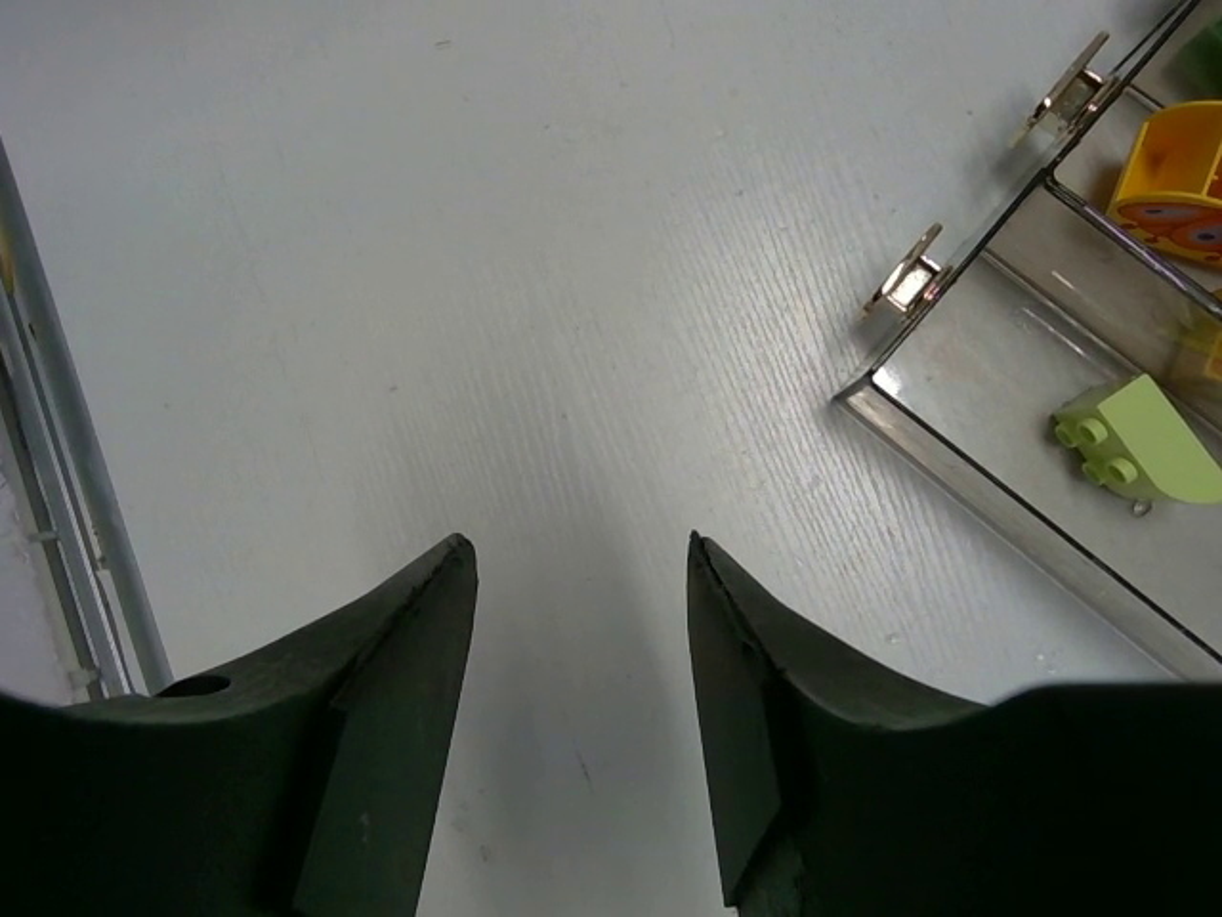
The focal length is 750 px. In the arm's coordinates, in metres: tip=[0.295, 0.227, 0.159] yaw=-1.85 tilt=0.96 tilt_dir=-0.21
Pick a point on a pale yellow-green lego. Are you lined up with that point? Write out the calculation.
Pale yellow-green lego: at (1131, 434)
Spot straight below the gripper: (634, 536)
Error right in the image ≈ 0.164 m
Error up in the image ≈ 0.034 m
Image right, in the arm's axes = (cos(yaw), sin(yaw)) = (cos(-1.85), sin(-1.85)) = (-0.276, -0.961)
Image up, in the arm's axes = (-sin(yaw), cos(yaw)) = (0.961, -0.276)
Move = error right * image right + error up * image up = 0.164 * (-0.276, -0.961) + 0.034 * (0.961, -0.276) = (-0.013, -0.167) m
New position = tip + move = (0.295, 0.227) + (-0.013, -0.167) = (0.282, 0.060) m
Distance to move = sqrt((-0.013)^2 + (-0.167)^2) = 0.168 m
Lined up (within 0.02 m)? 0.168 >= 0.02, so no
